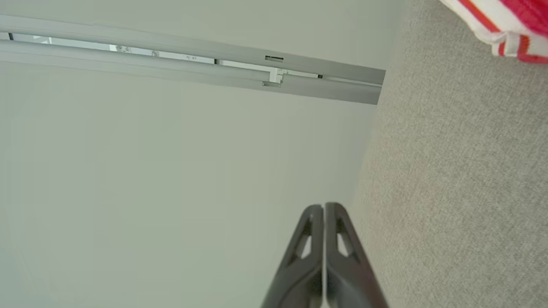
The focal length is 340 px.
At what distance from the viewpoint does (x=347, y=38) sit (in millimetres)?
666

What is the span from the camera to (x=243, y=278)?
0.90 metres

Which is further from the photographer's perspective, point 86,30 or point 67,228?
point 67,228

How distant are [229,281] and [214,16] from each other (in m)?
0.64

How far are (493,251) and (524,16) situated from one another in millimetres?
116

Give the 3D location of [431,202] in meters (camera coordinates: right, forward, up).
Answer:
(0.115, 0.231, -0.035)

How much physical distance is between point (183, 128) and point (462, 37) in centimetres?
58.1

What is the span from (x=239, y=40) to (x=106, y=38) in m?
0.23

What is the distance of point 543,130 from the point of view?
146 mm

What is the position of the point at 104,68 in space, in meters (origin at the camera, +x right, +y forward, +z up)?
(-0.303, 0.657, 0.153)

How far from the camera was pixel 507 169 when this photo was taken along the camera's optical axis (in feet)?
0.54

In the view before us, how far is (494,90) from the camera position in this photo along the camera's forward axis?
0.18 m

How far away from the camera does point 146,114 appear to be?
0.70 meters

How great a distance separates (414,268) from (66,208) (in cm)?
76.2

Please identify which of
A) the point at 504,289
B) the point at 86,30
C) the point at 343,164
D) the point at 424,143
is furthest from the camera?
the point at 343,164

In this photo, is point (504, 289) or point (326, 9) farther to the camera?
point (326, 9)

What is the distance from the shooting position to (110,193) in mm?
760

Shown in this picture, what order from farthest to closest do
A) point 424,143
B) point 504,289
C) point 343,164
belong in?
point 343,164, point 424,143, point 504,289

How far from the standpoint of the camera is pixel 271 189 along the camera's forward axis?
0.79 meters

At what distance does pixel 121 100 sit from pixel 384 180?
548mm

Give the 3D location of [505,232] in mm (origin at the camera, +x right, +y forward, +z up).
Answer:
(120, 159, -41)

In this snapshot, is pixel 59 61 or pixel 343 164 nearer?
pixel 59 61

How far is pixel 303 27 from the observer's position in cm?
65.8
